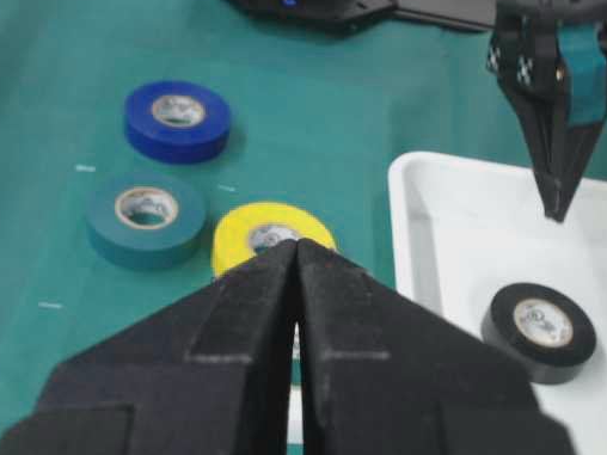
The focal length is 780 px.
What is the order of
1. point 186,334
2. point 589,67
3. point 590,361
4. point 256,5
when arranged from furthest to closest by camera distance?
point 256,5 > point 590,361 > point 589,67 > point 186,334

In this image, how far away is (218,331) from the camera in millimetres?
78

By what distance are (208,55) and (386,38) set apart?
0.18 m

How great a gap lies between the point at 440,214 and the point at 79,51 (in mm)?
304

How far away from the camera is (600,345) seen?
0.50 m

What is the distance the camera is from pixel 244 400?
64 mm

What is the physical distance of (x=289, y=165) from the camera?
1.845ft

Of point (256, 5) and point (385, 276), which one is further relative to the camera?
point (256, 5)

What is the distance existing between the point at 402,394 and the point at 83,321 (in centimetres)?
38.3

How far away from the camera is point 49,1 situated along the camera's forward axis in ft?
2.12

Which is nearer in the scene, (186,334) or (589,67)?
(186,334)

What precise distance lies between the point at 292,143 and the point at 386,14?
9.52 inches

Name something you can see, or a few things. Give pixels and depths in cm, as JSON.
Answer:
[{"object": "black tape", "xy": [504, 327], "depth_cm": 45.8}]

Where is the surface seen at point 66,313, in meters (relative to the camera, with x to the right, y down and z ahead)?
(-0.130, 0.047, 0.425)

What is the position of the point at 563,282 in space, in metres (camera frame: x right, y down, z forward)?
(0.178, 0.038, 0.532)

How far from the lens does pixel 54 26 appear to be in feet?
2.04

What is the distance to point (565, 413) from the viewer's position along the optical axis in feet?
1.49

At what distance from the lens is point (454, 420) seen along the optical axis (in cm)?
6.0
